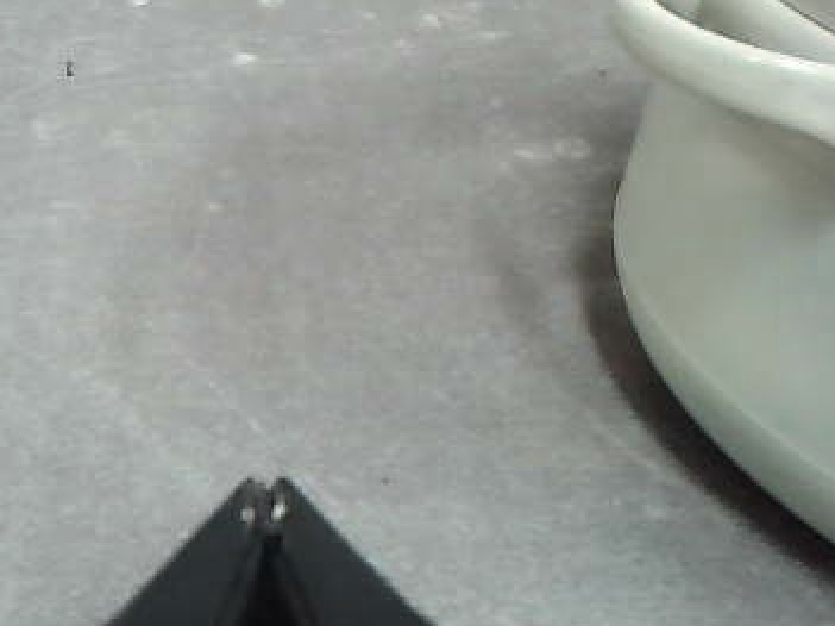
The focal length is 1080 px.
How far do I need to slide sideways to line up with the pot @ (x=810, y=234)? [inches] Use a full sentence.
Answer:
The lateral offset of the pot @ (x=810, y=234) from the gripper fingertips is 4.3 in to the right.
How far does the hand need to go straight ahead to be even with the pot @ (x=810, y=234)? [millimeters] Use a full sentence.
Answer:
Moving straight along its axis, the tool tip reaches the level of the pot @ (x=810, y=234) after 95 mm.
